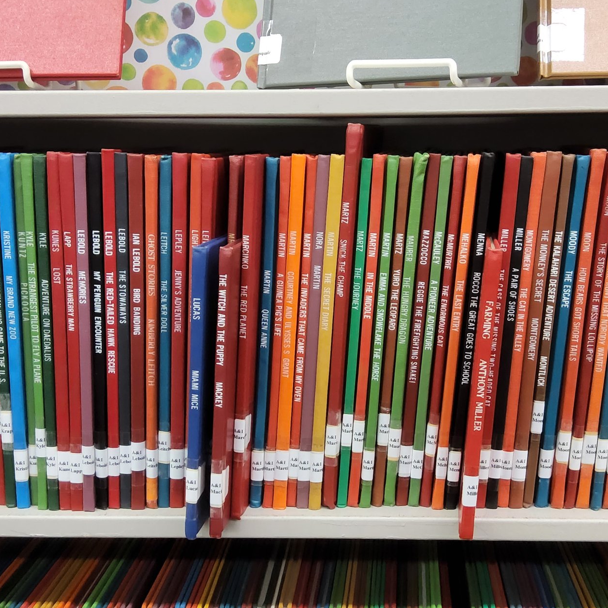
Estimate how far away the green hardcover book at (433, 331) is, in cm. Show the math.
Opposite edges: (453, 160), (418, 506)
Real size ≈ 37.5 cm
Size in the image = √((453 - 418)² + (506 - 160)²) = 348 px
Focal length ≈ 710 px
Depth = focal length · real size / size in the image = 710 · 37.5 / 348 = 76.5 cm
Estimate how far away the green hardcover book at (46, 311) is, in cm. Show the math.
Opposite edges: (42, 156), (48, 508)
Real size ≈ 38.6 cm
Size in the image = √((48 - 42)² + (508 - 156)²) = 352 px
Depth = focal length · real size / size in the image = 710 · 38.6 / 352 = 77.9 cm
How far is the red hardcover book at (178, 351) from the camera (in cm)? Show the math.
Opposite edges: (185, 154), (174, 506)
Real size ≈ 37.7 cm
Size in the image = √((185 - 174)² + (506 - 154)²) = 352 px
Depth = focal length · real size / size in the image = 710 · 37.7 / 352 = 76.0 cm
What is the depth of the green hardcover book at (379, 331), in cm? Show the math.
Opposite edges: (394, 156), (365, 507)
Real size ≈ 38.2 cm
Size in the image = √((394 - 365)² + (507 - 156)²) = 352 px
Depth = focal length · real size / size in the image = 710 · 38.2 / 352 = 77.1 cm
